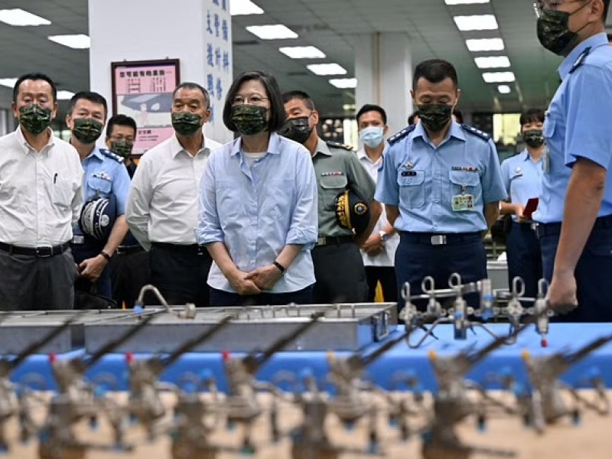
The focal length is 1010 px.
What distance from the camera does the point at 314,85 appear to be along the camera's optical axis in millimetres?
19375

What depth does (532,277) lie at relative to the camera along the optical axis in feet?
19.5

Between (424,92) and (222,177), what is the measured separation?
0.89 metres

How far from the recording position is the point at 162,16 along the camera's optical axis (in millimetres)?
6457

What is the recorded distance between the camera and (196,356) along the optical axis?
2.47 m

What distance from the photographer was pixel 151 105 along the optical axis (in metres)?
6.40

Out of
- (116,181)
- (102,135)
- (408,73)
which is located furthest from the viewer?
(408,73)

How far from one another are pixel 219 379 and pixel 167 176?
2.35 metres

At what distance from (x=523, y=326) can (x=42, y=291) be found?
2.62 meters

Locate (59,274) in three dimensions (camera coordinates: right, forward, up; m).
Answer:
(-1.10, 4.49, -0.20)

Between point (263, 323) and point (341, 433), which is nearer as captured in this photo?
point (341, 433)

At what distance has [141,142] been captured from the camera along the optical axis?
641 cm

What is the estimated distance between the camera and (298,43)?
14.6 metres

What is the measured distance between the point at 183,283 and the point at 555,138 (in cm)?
202

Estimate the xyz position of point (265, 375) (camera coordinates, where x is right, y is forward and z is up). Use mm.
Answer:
(-98, 2406, -349)

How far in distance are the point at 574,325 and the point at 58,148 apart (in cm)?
268

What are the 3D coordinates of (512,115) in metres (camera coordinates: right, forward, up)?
(4.97, 24.07, 2.73)

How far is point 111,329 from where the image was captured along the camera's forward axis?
2541 mm

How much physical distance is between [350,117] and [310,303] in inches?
804

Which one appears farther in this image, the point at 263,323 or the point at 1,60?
the point at 1,60

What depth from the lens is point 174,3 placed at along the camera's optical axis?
6.44 meters

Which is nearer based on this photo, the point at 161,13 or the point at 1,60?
the point at 161,13

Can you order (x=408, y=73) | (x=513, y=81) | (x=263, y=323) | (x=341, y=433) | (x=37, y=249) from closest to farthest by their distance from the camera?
1. (x=341, y=433)
2. (x=263, y=323)
3. (x=37, y=249)
4. (x=408, y=73)
5. (x=513, y=81)
